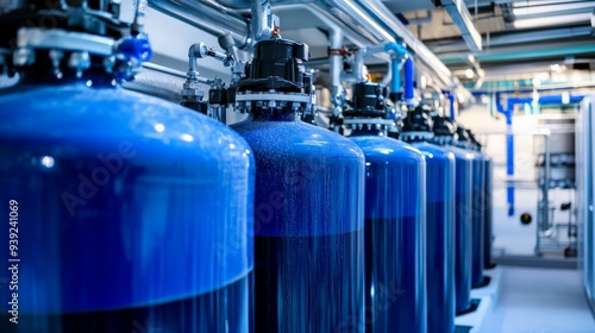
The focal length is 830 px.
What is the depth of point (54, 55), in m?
3.335
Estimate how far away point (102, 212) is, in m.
3.265
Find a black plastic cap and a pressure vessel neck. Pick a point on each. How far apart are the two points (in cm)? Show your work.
Black plastic cap: pixel (277, 68), depth ≈ 403.7 cm
Pressure vessel neck: pixel (274, 114), depth ≈ 413.7 cm
Offset across the image ≈ 22.1 cm
Depth offset = 413.7 − 403.7 = 10.0 cm
Straight-line distance = √(offset across the image² + depth offset²) = √(22.1² + 10.0²) = 24.3 cm
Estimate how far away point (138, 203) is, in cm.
328.7
